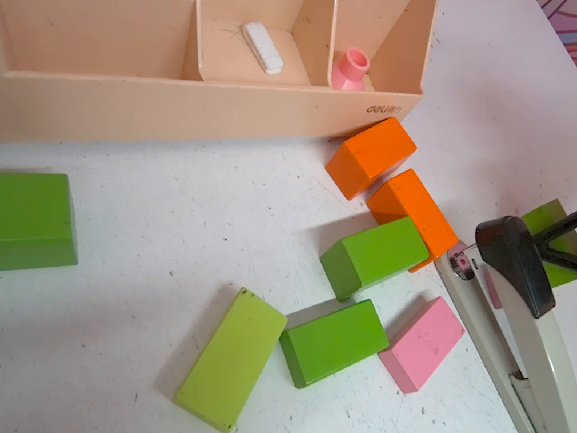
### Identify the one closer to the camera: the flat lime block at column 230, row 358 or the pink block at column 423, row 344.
the flat lime block

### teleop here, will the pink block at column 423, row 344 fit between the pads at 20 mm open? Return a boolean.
false

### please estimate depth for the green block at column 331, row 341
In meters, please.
roughly 0.211 m

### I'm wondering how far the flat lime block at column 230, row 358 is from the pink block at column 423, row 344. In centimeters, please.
roughly 12.0 cm

